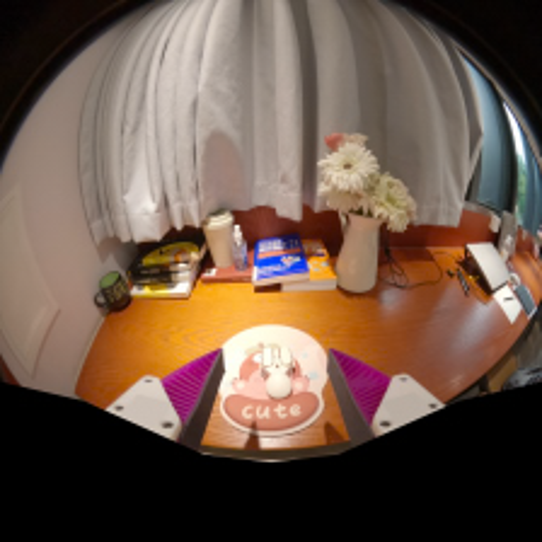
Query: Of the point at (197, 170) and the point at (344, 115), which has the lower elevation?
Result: the point at (197, 170)
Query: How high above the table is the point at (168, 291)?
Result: 2.3 cm
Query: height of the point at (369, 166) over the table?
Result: 33.3 cm
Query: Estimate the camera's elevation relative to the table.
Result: 38.3 cm
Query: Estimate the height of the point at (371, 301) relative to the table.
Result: 0.0 cm
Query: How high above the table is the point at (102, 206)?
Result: 29.3 cm
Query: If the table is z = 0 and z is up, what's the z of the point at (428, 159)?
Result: 37.1 cm
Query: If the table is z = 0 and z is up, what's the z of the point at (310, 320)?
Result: 0.0 cm
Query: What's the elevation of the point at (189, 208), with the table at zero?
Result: 23.5 cm
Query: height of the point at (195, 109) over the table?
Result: 47.3 cm
